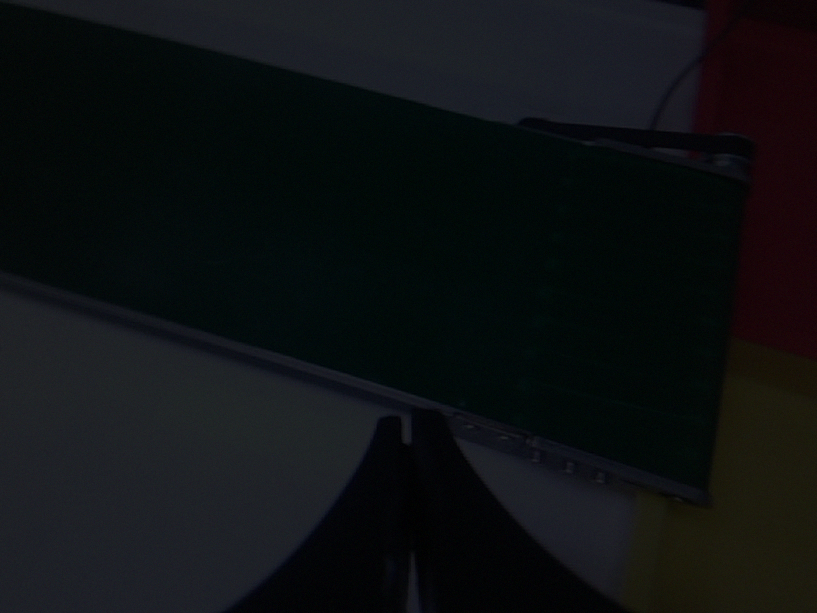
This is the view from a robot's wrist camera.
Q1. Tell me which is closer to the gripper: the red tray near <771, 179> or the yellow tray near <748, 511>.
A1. The yellow tray

